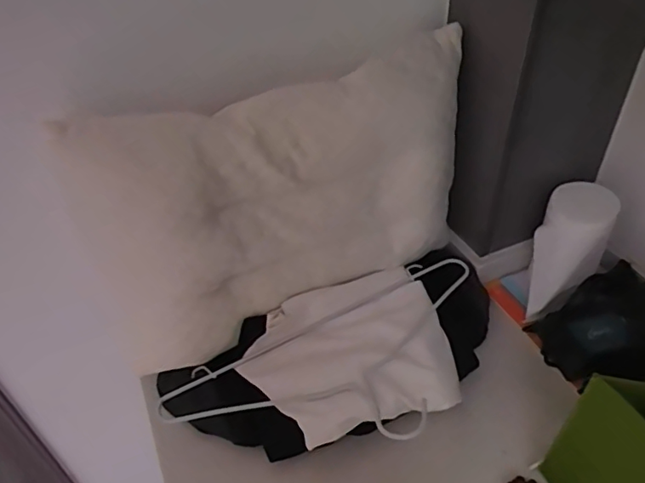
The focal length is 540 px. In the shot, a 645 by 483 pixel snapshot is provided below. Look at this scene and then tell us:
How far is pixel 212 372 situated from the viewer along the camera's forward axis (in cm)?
67.9

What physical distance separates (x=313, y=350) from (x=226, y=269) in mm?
146

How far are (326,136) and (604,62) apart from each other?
35.2 cm

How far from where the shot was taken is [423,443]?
2.224 feet

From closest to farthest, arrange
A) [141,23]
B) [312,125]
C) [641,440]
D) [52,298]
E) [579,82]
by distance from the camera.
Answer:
[141,23] < [641,440] < [312,125] < [579,82] < [52,298]

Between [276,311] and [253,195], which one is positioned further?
[276,311]

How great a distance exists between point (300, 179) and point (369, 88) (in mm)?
130

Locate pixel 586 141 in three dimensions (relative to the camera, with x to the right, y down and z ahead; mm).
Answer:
(366, -138, 746)

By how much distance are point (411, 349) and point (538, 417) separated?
179 mm

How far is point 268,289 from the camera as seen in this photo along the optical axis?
2.251 feet

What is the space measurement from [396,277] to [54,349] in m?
0.52

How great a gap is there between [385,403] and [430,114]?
34.4 centimetres

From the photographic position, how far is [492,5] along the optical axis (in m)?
0.64

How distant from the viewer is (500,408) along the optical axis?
679mm

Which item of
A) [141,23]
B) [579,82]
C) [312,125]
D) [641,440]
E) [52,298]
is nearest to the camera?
[141,23]

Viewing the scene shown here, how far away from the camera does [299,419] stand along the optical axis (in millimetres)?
610

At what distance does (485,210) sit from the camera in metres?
0.76

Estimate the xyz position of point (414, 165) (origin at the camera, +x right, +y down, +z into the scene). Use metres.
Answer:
(0.117, -0.096, 0.680)

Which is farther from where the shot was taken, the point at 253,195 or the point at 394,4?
the point at 394,4

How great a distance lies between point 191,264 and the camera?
611 mm

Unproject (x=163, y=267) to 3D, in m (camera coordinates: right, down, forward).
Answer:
(-0.180, 0.029, 0.610)

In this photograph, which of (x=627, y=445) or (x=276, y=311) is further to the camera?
(x=276, y=311)

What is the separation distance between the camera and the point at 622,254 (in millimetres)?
778
